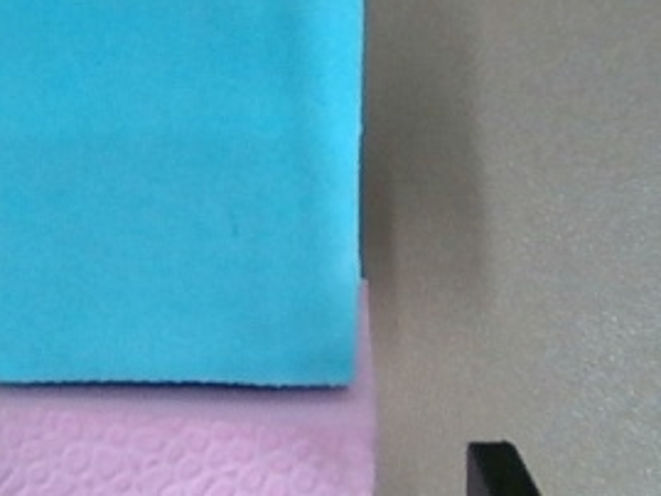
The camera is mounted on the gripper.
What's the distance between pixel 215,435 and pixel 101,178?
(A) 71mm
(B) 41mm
B

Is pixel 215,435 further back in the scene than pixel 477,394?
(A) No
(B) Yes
A

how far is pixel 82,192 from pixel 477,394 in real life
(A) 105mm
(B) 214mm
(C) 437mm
A

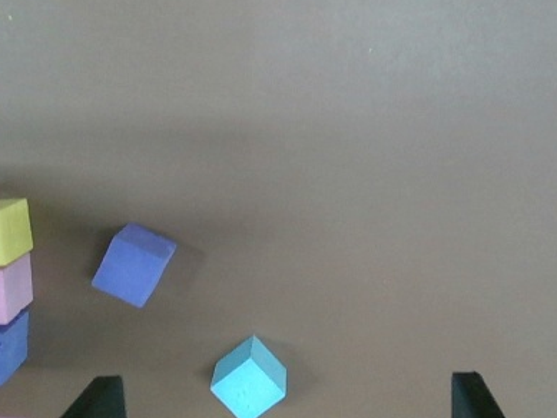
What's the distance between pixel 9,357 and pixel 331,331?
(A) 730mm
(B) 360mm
B

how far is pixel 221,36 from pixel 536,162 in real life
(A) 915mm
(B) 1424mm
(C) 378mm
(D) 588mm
C

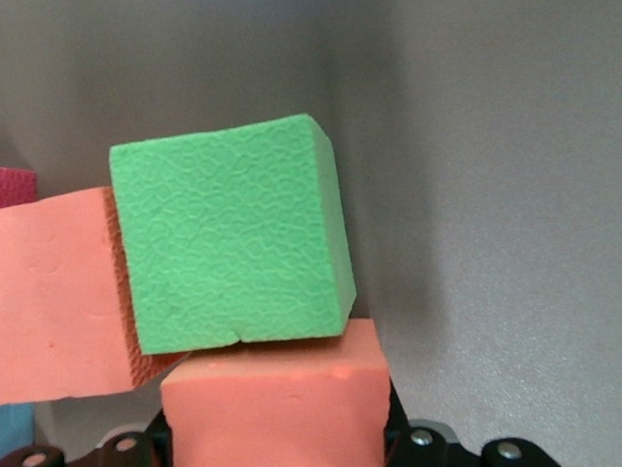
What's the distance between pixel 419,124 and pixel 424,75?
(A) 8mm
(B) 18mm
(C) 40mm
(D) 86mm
B

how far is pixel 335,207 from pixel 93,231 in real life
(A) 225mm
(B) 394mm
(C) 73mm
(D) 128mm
C

